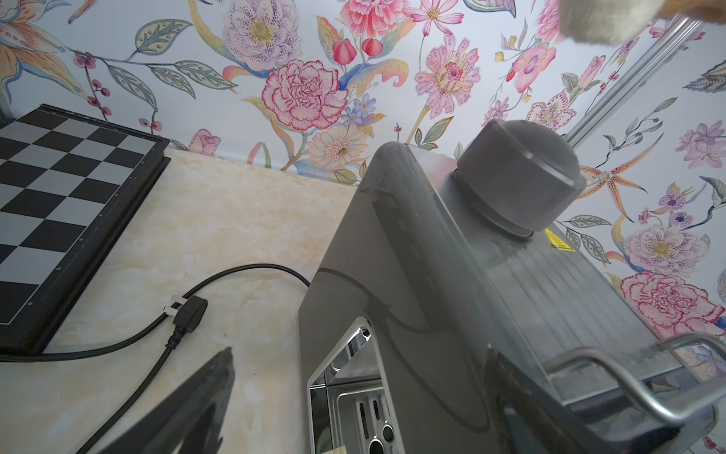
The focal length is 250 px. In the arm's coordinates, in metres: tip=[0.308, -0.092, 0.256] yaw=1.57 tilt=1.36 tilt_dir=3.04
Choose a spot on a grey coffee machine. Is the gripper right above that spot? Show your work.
Grey coffee machine: at (452, 295)
Spot straight below the gripper: below the image
Error right in the image ≈ 0.035 m
Error up in the image ≈ 0.025 m
Image right, in the arm's axes = (cos(yaw), sin(yaw)) = (cos(1.57), sin(1.57)) = (0.001, 1.000)
Image up, in the arm's axes = (-sin(yaw), cos(yaw)) = (-1.000, 0.001)
Move = error right × image right + error up × image up = 0.035 × (0.001, 1.000) + 0.025 × (-1.000, 0.001) = (-0.025, 0.035) m
Goal = tip + move = (0.308, -0.092) + (-0.025, 0.035) = (0.283, -0.057) m
Length of the move = √((-0.025)² + 0.035²) = 0.043 m
Lined up (within 0.02 m)? 0.043 ≥ 0.02, so no
